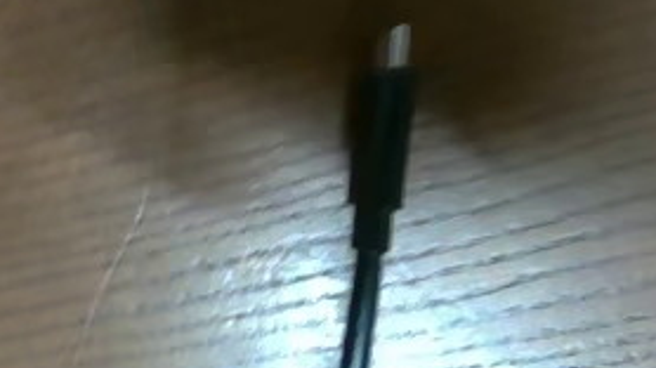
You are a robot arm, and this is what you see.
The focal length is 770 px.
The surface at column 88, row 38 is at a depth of 13 centimetres.
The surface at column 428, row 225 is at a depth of 13 centimetres.
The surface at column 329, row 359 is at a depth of 14 centimetres.
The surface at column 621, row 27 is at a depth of 12 centimetres.
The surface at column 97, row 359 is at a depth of 15 centimetres.
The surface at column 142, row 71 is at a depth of 13 centimetres.
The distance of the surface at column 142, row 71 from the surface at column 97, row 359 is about 6 centimetres.
